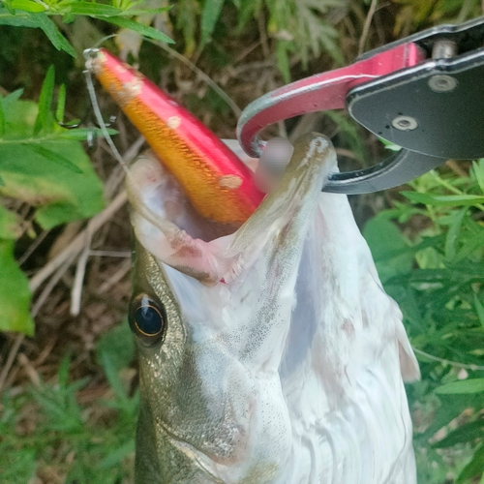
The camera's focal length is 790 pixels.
Ignore everything else; how wide is the orange and red lure seen at 181,144 in millimetres?
=> Around 25 millimetres.
